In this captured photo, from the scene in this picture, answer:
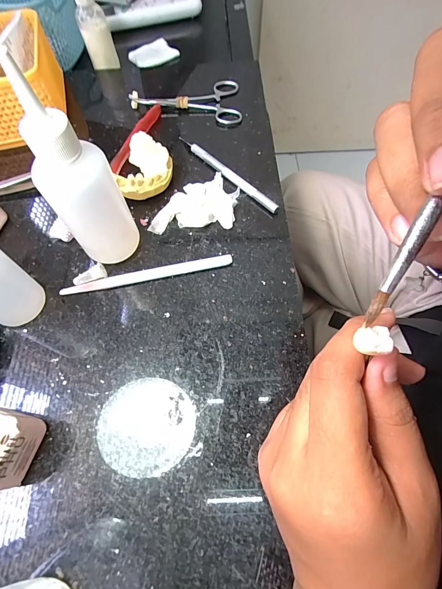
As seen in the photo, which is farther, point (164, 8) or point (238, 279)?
point (164, 8)

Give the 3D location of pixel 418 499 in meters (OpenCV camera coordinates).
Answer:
(0.070, 0.073, 0.110)

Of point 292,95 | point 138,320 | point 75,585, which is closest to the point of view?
point 75,585

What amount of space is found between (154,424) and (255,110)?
1.092 ft

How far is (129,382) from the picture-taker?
0.218 m

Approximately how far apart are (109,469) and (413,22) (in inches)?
51.07

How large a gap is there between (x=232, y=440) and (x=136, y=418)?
6.6 cm

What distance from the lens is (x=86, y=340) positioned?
0.763 feet

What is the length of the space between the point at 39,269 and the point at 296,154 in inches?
54.07

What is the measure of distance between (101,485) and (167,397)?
0.208 ft

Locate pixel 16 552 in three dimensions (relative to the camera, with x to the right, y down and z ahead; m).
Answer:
(-0.116, 0.147, 0.176)

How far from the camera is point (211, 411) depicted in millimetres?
208

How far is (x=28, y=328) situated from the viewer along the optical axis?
0.237m

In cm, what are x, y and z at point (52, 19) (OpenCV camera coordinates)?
(-19.8, -32.5, 36.6)

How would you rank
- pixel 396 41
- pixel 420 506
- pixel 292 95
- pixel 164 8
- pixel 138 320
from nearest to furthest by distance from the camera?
1. pixel 420 506
2. pixel 138 320
3. pixel 164 8
4. pixel 396 41
5. pixel 292 95

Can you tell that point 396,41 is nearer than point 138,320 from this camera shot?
No

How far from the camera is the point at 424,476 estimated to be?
0.367 feet

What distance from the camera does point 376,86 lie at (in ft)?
3.739

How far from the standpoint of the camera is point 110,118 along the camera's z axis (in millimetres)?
454

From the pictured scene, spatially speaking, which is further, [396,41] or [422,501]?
[396,41]

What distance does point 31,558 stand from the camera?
175 mm

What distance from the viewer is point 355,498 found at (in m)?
0.098

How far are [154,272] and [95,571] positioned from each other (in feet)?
0.625
